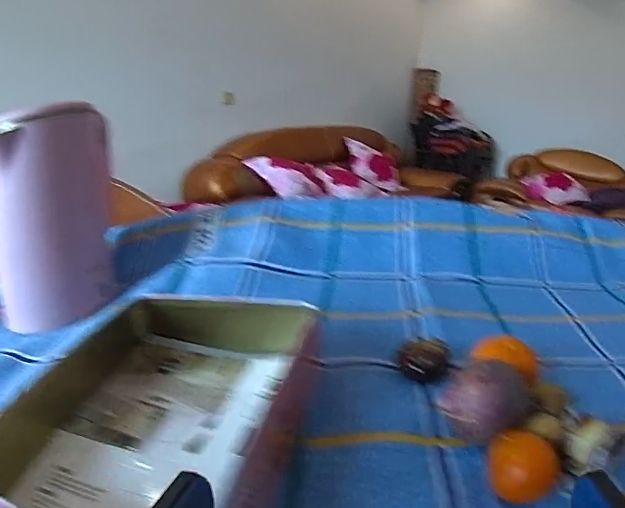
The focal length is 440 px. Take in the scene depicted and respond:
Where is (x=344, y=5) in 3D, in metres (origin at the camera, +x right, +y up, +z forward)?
(0.172, 2.201, 3.367)

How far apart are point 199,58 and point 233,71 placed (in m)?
0.289

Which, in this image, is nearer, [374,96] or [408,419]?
[408,419]

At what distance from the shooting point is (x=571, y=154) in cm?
338.3

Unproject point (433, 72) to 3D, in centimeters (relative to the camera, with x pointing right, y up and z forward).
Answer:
(119.0, 202.4, 431.5)

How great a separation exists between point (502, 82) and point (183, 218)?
427.6 centimetres

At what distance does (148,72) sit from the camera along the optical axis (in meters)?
2.282

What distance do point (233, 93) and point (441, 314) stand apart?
276.4 cm

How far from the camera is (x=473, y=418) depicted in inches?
7.57

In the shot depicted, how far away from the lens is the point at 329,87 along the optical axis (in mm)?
3449

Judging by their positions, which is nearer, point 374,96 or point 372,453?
point 372,453

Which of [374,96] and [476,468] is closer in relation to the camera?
[476,468]

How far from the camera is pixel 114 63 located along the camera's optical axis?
2107 mm

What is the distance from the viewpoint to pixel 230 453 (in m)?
0.213

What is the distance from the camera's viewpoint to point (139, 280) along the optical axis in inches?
18.77

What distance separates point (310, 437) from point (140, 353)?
0.160m

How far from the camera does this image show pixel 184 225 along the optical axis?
1.694 ft

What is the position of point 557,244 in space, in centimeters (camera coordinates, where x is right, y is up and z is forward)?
(28.5, 2.2, 45.9)

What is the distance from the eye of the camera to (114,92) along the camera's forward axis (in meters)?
2.153

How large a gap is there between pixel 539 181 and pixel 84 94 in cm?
322.3

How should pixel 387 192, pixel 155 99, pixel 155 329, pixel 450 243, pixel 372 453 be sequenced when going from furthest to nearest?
pixel 387 192, pixel 155 99, pixel 450 243, pixel 155 329, pixel 372 453

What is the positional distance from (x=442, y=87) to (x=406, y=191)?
1.906 meters

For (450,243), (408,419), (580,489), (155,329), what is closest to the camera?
(580,489)
